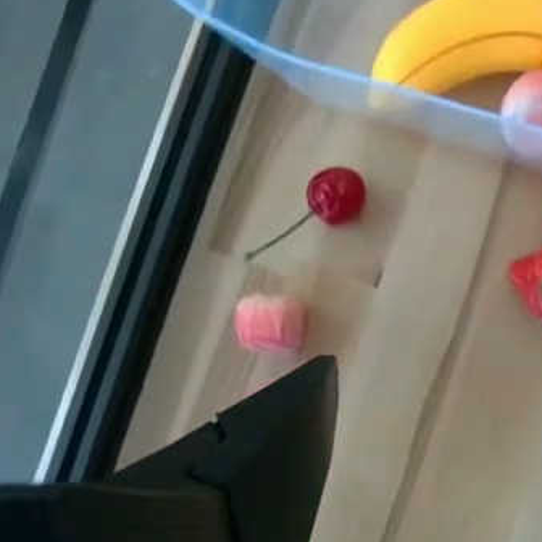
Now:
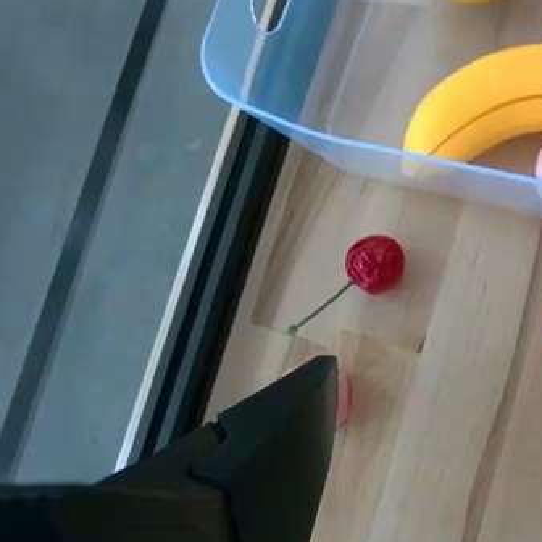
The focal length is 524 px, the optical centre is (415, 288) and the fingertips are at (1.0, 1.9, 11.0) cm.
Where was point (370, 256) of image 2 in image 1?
[332, 187]
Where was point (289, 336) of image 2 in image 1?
[246, 264]
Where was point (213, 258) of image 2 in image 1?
[171, 181]
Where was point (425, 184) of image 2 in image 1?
[391, 117]
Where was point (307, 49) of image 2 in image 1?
out of view
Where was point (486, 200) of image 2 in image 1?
[451, 137]
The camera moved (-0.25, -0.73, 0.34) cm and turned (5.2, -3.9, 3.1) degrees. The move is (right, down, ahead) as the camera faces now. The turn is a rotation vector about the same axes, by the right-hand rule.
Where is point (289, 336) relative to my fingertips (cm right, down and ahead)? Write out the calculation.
In image 1: (246, 264)
Lens distortion: small
Without the rotation = (246, 264) rotated by (-5.2, 3.9, -3.1) degrees = (285, 320)
Disparity in y = 320 - 336 = -16 px
Pixels from centre = 320 - 288 = 32 px
Depth = (focal length × move down - pixels from centre × move ahead) / disparity = (524 × (-0.73) - 32 × 0.34) / (-16) = (-382.52 - 10.88) / (-16) = -393.4 / (-16) = 24.6 cm
Right of the camera = (x - centre x) × depth / focal length = (289 - 415) × 24.6 / 524 = -5.9 cm
Down from the camera = (y - centre y) × depth / focal length = (336 - 288) × 24.6 / 524 = 2.3 cm
Offset = (right, down, depth) - fingertips = (-5.9, 2.3, 24.6) - (1.0, 1.9, 11.0) = (-6.9, 0.4, 13.6) cm
Between the fingers? no
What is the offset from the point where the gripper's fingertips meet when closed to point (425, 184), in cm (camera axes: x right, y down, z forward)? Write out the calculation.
In image 1: (391, 117)
Lens distortion: small
Without the rotation = (391, 117) rotated by (-5.2, 3.9, -3.1) degrees = (419, 169)
Disparity in y = 169 - 184 = -15 px
Pixels from centre = 169 - 288 = -119 px
Depth = (focal length × move down - pixels from centre × move ahead) / disparity = (524 × (-0.73) - (-119) × 0.34) / (-15) = (-382.52 - (-40.46)) / (-15) = -342.06 / (-15) = 22.8 cm
Right of the camera = (x - centre x) × depth / focal length = (425 - 415) × 22.8 / 524 = 0.4 cm
Down from the camera = (y - centre y) × depth / focal length = (184 - 288) × 22.8 / 524 = -4.5 cm
Offset = (right, down, depth) - fingertips = (0.4, -4.5, 22.8) - (1.0, 1.9, 11.0) = (-0.6, -6.4, 11.8) cm
Between the fingers? no
